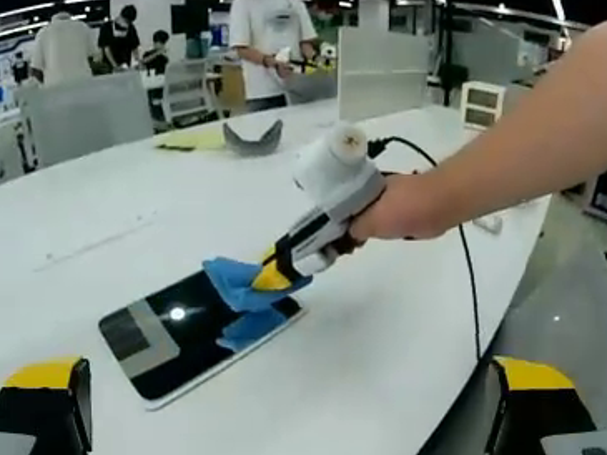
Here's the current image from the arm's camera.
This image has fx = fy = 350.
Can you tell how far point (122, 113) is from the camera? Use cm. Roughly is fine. Approximately 113 cm.
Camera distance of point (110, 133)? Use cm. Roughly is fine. Its depth is about 110 cm.
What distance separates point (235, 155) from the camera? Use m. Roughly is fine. That's 0.97 m.
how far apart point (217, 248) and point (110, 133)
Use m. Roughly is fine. About 0.85 m apart.
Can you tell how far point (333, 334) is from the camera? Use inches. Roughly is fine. Looks like 16 in.
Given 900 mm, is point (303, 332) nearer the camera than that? yes
